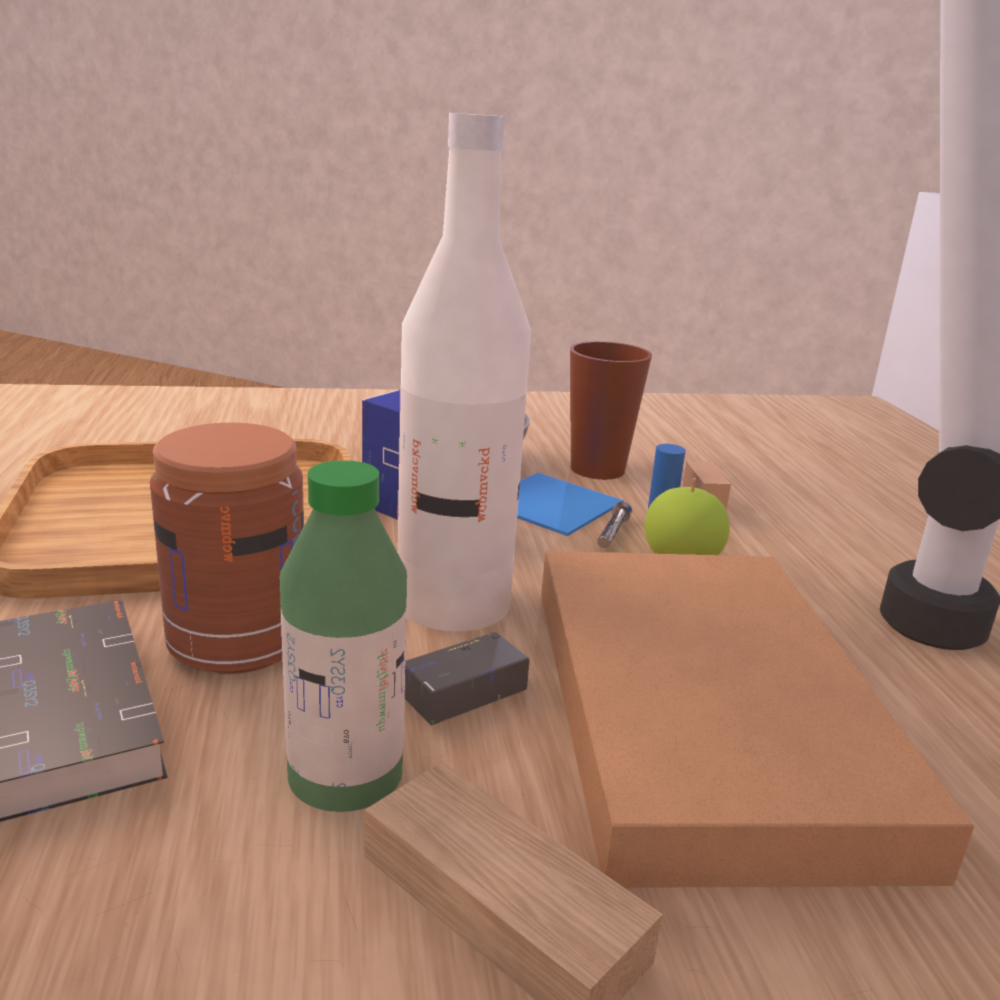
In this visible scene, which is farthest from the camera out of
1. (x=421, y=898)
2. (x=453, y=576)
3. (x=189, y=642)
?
(x=453, y=576)

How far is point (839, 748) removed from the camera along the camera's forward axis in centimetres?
43.4

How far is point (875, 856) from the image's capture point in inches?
15.53

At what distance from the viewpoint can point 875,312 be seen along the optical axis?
2.972m

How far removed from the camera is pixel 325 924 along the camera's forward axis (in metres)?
0.366

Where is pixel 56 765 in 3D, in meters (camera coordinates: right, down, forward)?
(-0.200, 0.119, 0.409)

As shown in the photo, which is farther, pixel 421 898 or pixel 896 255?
pixel 896 255

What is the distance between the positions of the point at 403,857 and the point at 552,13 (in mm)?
3227

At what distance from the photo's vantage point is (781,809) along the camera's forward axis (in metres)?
0.392

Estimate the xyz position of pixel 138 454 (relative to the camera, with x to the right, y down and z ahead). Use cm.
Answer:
(-31.2, -3.9, 78.4)

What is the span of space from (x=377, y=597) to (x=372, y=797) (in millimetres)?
107

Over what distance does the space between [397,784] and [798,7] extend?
300.1 centimetres

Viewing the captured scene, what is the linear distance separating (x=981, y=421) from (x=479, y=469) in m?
0.304

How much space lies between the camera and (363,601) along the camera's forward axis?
38.3 centimetres

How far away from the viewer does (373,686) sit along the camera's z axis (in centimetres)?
40.2

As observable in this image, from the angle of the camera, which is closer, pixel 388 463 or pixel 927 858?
pixel 927 858

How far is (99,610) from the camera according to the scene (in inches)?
20.91
